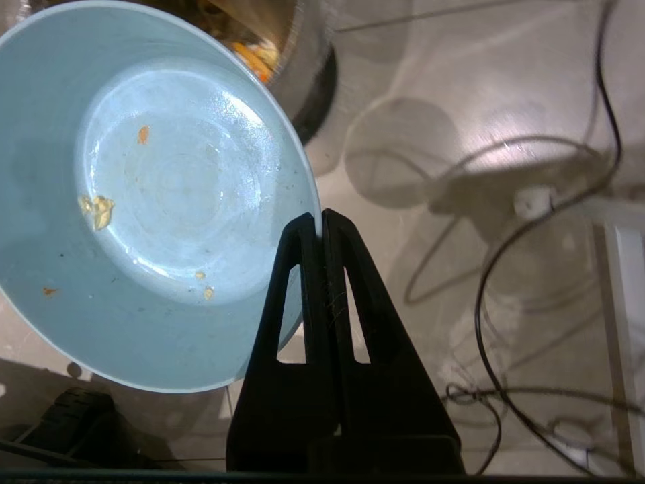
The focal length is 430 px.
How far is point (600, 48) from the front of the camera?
553 millimetres

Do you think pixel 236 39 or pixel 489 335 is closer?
pixel 236 39

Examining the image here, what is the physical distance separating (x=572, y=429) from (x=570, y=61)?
50.0cm

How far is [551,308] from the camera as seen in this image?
61.2 centimetres

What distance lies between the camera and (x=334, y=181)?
59.4 centimetres

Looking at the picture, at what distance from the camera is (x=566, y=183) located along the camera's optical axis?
22.93 inches

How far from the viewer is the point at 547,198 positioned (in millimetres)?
545

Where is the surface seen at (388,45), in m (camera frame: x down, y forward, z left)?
(-0.252, 0.563, -0.084)

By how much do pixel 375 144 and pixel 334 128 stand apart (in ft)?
0.193

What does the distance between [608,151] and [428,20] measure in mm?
280

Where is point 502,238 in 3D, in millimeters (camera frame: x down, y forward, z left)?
(-4, 599, -239)

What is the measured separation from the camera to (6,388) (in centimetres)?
68.3

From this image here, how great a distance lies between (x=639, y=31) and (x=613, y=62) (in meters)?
0.041

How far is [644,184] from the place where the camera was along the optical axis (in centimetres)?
57.9

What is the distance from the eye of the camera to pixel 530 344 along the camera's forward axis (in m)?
0.625
